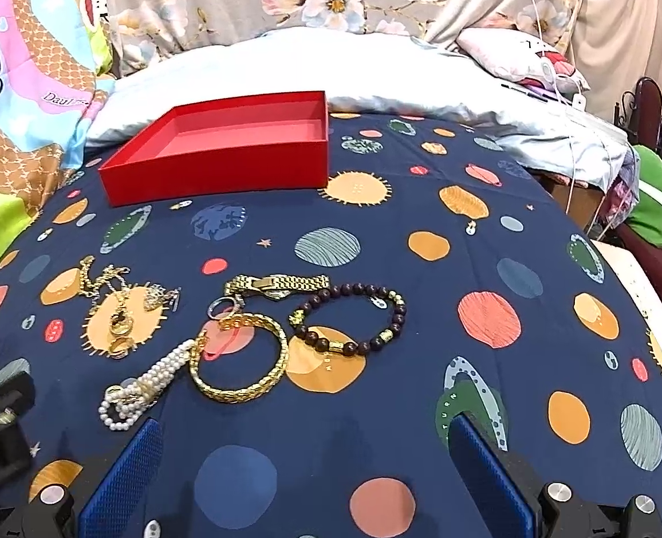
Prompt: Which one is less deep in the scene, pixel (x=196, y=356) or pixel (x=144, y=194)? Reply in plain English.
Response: The nearer one is pixel (x=196, y=356).

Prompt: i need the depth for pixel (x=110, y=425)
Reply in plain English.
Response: It's roughly 0.154m from the lens.

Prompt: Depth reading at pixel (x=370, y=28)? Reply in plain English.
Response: I'd say 1.101m.

